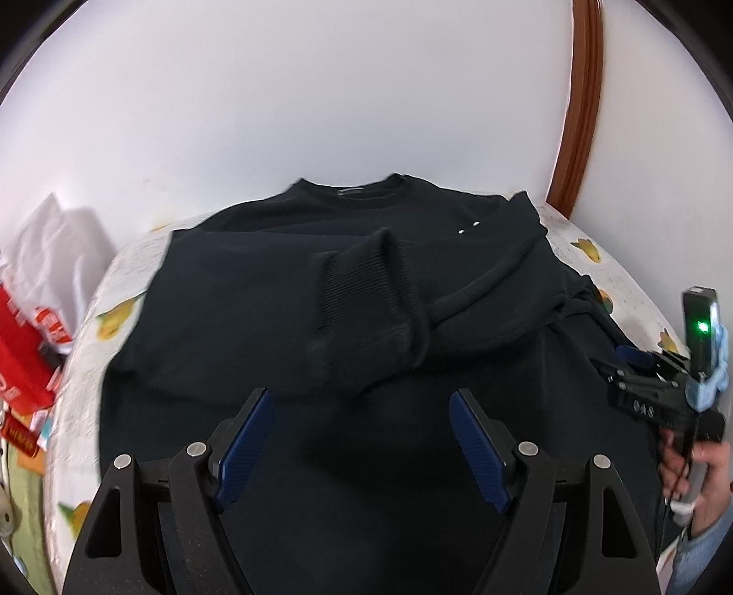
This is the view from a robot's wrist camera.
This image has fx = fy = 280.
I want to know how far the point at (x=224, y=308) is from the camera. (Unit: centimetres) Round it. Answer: 23 cm
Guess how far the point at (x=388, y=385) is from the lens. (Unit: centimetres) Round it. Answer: 19 cm
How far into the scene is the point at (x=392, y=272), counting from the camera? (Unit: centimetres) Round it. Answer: 18 cm
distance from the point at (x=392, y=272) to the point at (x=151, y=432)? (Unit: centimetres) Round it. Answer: 22 cm
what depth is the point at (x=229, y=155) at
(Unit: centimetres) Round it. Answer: 36 cm
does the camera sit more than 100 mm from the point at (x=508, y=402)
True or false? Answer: true
